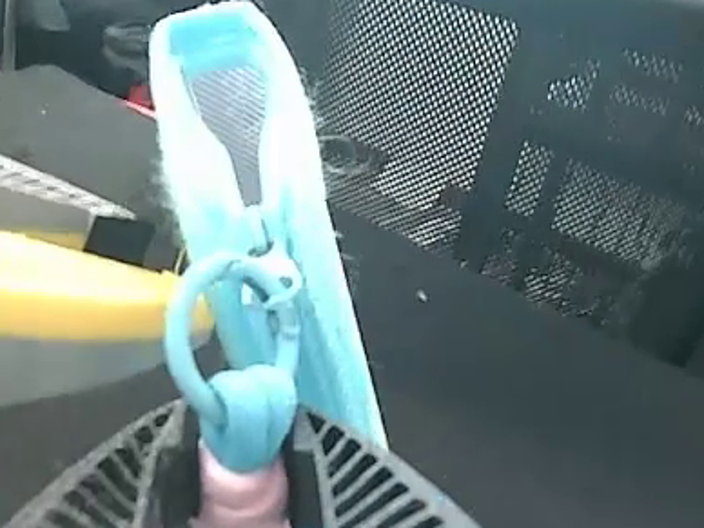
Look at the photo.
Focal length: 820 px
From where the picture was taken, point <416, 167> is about 55 cm away.
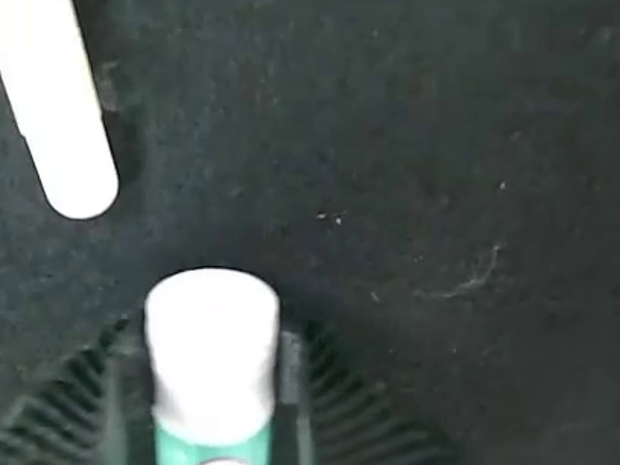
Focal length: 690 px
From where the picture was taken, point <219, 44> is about 11 cm away.
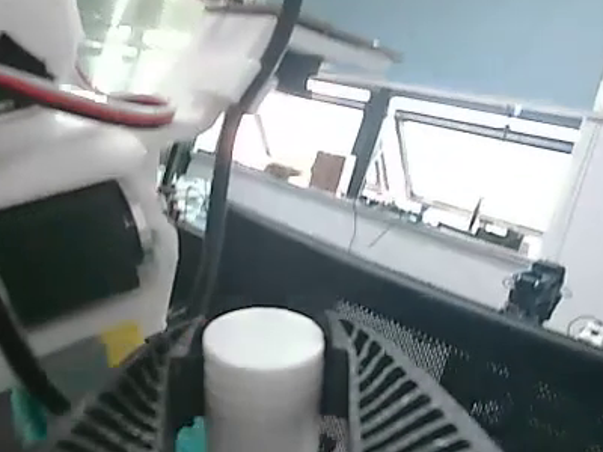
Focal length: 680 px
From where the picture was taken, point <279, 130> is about 206 cm away.
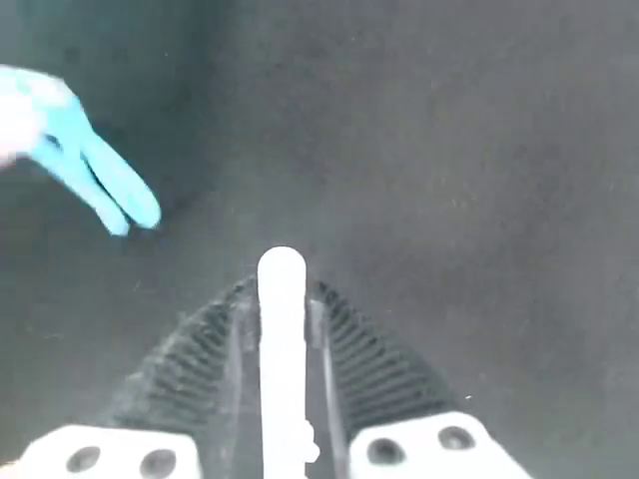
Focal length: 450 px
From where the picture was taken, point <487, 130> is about 18 cm away.
